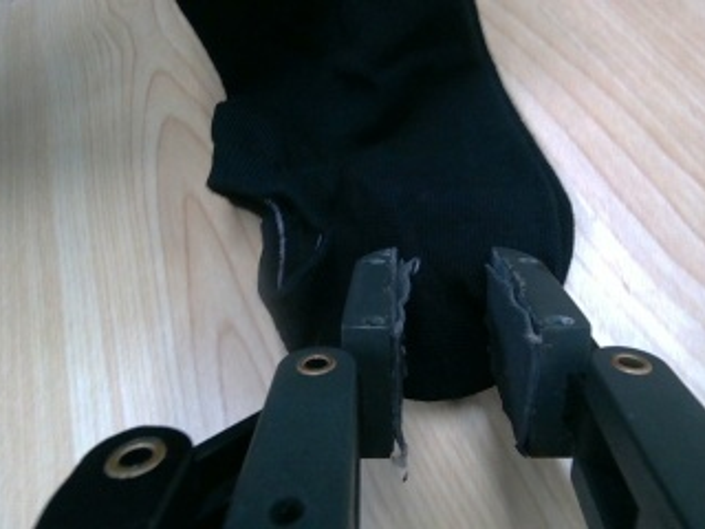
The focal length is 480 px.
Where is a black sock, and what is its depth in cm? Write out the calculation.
Pixel: (377, 153)
Edges: (263, 227), (513, 110)
Size in the image = √((513 - 263)² + (227 - 110)²) = 276 px
Real size ≈ 6.9 cm
Distance = focal length × real size / size in the image = 480 × 6.9 / 276 = 12.0 cm
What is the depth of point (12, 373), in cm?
13.6
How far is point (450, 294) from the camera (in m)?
0.096
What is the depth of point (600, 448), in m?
0.062
